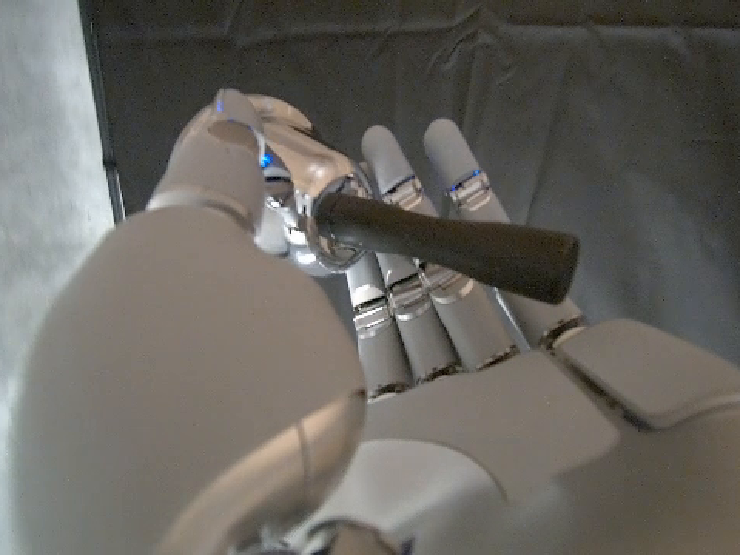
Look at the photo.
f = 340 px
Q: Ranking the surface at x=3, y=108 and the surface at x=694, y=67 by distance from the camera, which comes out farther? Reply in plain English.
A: The surface at x=3, y=108 lies farther out.
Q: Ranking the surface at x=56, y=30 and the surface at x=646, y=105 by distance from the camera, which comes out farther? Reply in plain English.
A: The surface at x=56, y=30 lies farther out.
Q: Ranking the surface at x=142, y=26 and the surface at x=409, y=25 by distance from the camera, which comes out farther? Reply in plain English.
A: The surface at x=142, y=26 lies farther out.
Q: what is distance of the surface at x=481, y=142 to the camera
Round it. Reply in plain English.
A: It's roughly 44 centimeters from the lens.
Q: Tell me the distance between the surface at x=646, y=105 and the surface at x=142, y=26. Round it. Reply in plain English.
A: Roughly 78 centimeters.
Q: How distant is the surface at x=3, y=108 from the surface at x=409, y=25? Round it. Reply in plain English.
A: Roughly 77 centimeters.
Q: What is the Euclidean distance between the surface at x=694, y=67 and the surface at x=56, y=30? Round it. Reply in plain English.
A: I get 97 centimeters.
